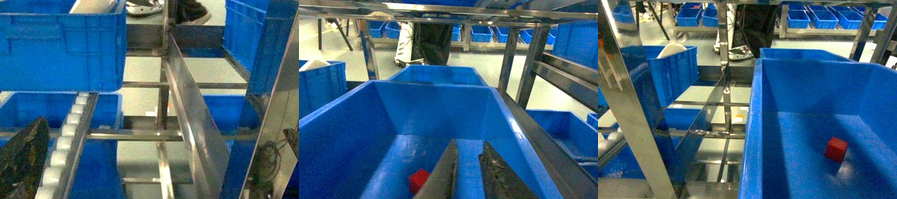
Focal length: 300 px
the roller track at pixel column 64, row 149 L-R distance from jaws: Left 5.2 inches.
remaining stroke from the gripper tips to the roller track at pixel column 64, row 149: 9.6 inches.
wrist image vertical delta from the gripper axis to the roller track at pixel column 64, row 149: Down 10.8 inches.
